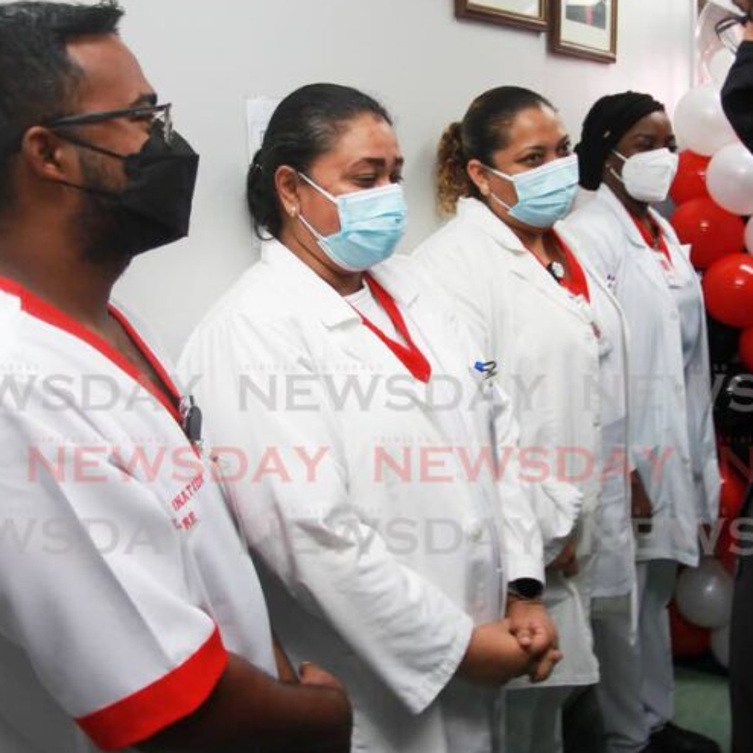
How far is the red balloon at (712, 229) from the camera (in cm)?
295.1
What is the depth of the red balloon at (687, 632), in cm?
287.3
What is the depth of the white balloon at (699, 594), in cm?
276.2
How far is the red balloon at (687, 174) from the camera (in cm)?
312.3
